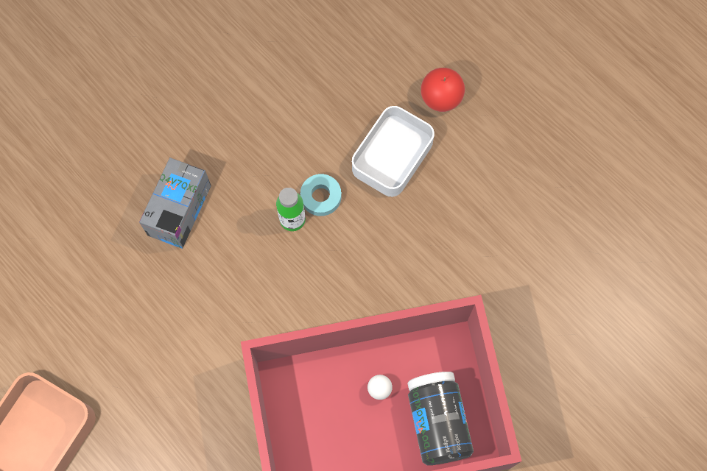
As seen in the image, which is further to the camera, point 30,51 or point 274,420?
point 30,51

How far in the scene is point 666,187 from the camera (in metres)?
1.782

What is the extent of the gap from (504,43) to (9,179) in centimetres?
91.4

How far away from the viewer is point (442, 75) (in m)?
1.772

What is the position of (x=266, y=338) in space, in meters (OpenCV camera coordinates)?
(-0.134, 0.158, 1.581)

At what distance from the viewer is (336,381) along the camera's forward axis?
167.8 cm

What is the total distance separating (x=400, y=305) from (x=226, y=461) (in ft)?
1.249

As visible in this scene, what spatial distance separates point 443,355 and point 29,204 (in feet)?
2.488

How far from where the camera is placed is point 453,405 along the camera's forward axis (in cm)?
159.0

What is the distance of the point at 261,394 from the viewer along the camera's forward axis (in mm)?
1630

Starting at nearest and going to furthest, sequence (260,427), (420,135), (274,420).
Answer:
(260,427), (274,420), (420,135)

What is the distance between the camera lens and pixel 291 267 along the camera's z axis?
1.741m

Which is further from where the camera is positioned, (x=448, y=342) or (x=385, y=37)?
(x=385, y=37)

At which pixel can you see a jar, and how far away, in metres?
(439,419), 1.578 metres

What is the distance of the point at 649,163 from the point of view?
179.6cm

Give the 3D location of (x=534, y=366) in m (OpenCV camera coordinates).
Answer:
(0.297, 0.216, 1.687)

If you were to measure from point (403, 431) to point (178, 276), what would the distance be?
45.7 centimetres

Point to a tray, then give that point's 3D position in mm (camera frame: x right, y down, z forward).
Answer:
[392, 151], at (69, -148, 1802)

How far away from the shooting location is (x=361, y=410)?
65.50 inches
